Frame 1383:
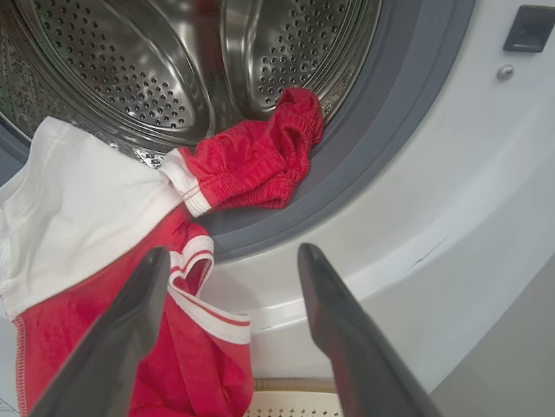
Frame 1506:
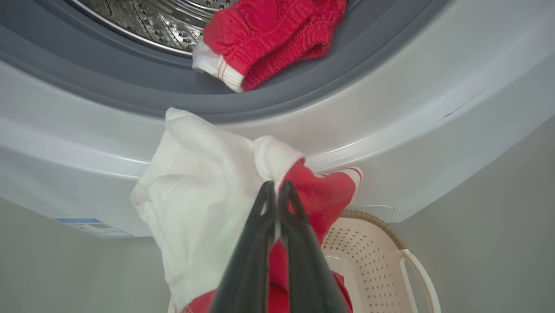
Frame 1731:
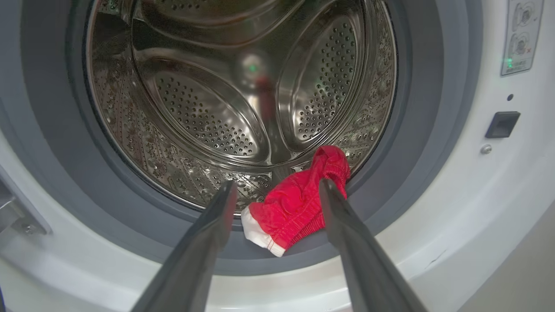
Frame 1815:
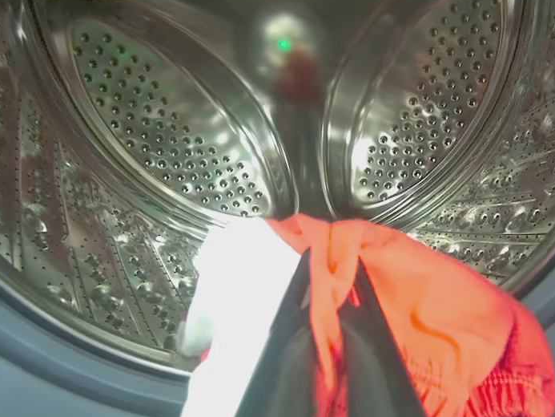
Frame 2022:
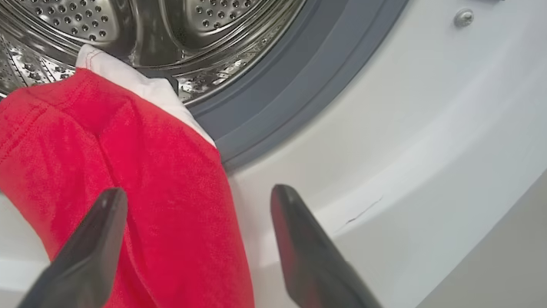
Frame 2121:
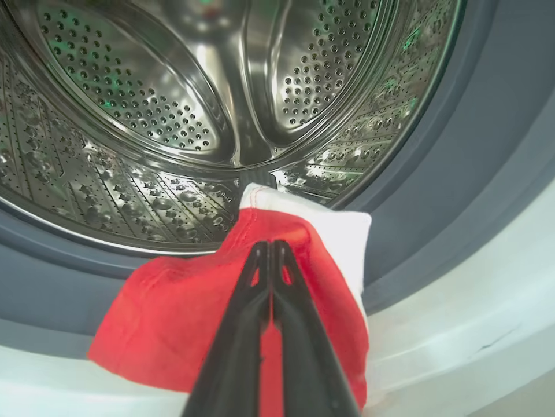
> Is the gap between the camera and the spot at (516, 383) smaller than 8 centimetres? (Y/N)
N
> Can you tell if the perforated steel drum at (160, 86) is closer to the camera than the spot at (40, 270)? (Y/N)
N
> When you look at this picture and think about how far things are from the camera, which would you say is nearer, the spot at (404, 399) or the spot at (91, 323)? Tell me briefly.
The closer one is the spot at (91, 323).
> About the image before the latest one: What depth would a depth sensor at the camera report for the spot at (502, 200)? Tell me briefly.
25.4 centimetres, roughly.
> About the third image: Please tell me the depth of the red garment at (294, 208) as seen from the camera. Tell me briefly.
About 25.6 centimetres from the camera.
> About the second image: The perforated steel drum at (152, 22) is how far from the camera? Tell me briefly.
About 35.2 centimetres.
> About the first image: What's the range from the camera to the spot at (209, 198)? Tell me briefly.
Looks like 24.5 centimetres.
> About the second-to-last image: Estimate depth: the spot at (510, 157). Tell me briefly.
24.2 centimetres.
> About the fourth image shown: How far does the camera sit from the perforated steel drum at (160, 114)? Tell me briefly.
It's about 45.4 centimetres away.
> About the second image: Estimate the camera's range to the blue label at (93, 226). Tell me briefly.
About 32.5 centimetres from the camera.
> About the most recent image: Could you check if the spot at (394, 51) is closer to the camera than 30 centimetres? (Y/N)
N
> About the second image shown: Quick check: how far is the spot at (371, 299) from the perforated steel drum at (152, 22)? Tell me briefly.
It comes to 57.6 centimetres.
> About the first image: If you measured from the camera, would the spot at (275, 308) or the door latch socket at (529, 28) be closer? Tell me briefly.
The door latch socket at (529, 28), it seems.
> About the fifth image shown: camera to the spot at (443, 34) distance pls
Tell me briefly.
Its depth is about 20.4 centimetres.
